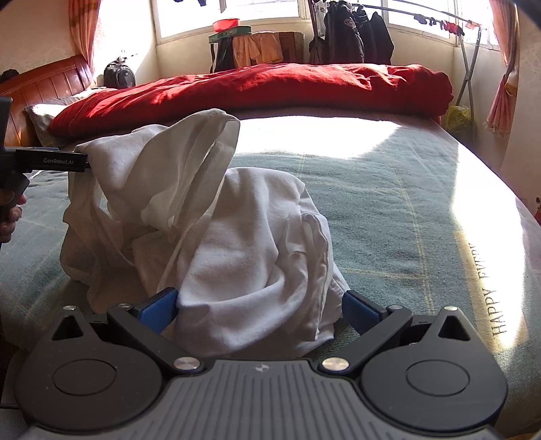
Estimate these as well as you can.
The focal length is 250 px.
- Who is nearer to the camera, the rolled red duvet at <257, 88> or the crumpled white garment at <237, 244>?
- The crumpled white garment.
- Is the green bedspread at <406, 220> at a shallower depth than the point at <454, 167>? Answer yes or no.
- Yes.
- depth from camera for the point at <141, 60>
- About 187.6 centimetres.
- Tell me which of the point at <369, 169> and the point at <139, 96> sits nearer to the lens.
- The point at <369, 169>.
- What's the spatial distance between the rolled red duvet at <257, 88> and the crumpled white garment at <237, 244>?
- About 70.6 centimetres.
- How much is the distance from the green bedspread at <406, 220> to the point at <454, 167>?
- About 25.9 centimetres.
